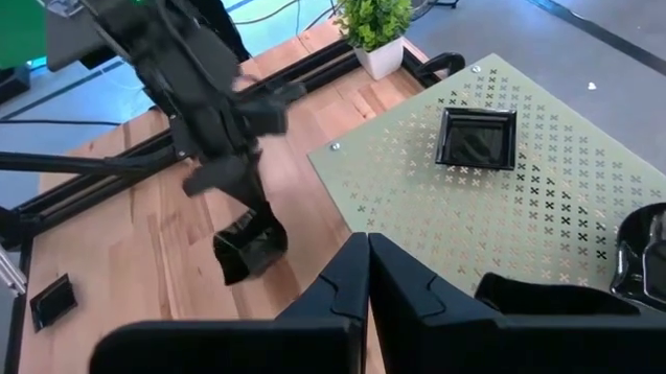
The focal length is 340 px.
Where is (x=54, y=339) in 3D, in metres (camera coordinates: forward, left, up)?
(0.486, 0.397, -0.217)

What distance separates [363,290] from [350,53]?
2.059 ft

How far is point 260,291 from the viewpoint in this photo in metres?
0.448

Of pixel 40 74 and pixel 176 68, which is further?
pixel 40 74

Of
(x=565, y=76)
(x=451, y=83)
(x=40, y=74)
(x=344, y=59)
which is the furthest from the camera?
(x=40, y=74)

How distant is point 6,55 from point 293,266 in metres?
3.381

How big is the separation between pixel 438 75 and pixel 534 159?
1.037 feet

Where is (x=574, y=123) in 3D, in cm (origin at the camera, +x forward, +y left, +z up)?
(29.4, -21.3, 5.6)

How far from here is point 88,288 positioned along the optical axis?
20.36 inches

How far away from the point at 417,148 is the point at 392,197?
0.189ft

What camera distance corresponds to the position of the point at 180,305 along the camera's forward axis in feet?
1.529

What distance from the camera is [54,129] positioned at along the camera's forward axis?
88.49 inches

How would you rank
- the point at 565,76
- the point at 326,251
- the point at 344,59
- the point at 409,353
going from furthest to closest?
the point at 565,76
the point at 344,59
the point at 326,251
the point at 409,353

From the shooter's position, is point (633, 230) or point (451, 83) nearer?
point (633, 230)

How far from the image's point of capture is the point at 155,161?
23.63 inches

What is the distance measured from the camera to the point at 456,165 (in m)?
0.295

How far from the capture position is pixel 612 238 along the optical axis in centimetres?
24.1

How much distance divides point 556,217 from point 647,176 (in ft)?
0.252

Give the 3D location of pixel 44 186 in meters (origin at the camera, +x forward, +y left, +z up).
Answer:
(0.649, 0.549, 0.001)

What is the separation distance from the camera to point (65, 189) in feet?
2.043

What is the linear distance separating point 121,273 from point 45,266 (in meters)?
0.158

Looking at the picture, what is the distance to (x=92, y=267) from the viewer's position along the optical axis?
21.15 inches

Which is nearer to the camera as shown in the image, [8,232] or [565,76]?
[8,232]
